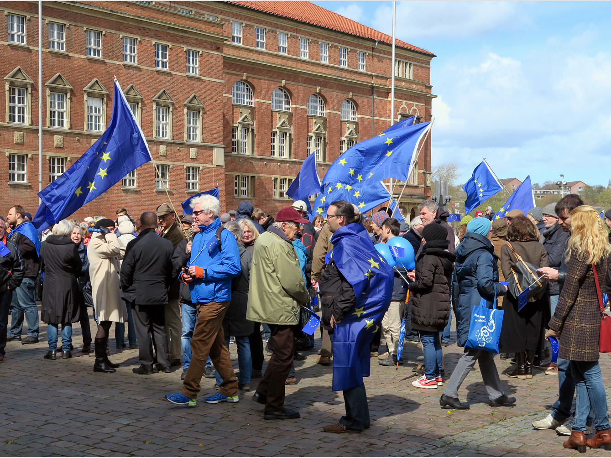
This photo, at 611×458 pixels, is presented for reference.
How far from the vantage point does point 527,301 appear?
23.5 ft

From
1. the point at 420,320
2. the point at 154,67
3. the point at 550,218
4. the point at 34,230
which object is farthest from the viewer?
the point at 154,67

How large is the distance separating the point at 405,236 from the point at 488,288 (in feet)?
11.6

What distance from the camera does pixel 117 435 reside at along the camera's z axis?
5.82 meters

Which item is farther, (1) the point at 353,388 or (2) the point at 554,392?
(2) the point at 554,392

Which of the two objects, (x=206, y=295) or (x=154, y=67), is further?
(x=154, y=67)

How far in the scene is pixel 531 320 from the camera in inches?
313

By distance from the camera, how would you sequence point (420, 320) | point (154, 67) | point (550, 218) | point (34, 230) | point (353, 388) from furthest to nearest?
point (154, 67), point (34, 230), point (550, 218), point (420, 320), point (353, 388)

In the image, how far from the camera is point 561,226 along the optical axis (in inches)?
355

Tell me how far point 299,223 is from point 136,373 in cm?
313

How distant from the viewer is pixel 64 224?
957 cm

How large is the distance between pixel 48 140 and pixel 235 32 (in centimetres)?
1961

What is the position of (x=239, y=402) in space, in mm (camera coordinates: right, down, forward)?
(-740, 1953, 7126)

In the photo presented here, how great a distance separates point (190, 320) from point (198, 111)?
123 ft

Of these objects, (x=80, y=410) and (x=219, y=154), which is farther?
(x=219, y=154)

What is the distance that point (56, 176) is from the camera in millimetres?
37337

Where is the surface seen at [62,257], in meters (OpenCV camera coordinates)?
(-3.59, 0.41, 9.34)

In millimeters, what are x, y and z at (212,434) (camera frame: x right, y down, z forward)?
(-865, 1910, 5883)

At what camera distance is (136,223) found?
2507cm

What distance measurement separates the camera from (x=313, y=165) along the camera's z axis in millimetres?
18237

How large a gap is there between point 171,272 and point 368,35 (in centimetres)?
5587

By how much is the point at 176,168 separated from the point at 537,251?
1456 inches

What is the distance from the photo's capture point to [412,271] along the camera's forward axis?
26.9 ft
